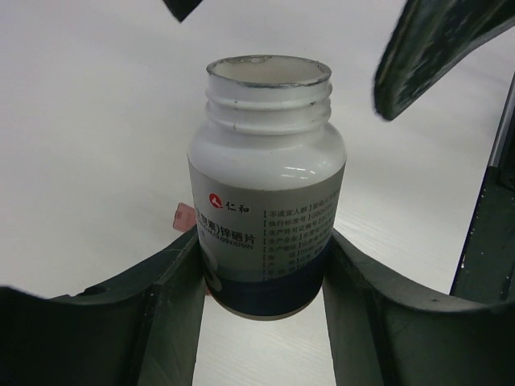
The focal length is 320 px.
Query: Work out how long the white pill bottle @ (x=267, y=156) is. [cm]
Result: Roughly 8.8 centimetres at its longest.
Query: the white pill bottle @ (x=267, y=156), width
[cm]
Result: About 4.5 centimetres, judging by the image.
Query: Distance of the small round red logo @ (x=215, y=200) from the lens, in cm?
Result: That's 8.8 centimetres.
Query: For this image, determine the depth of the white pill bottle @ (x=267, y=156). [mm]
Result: It's 80 millimetres away.
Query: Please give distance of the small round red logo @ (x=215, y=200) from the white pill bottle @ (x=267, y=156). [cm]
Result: ~2.0 centimetres
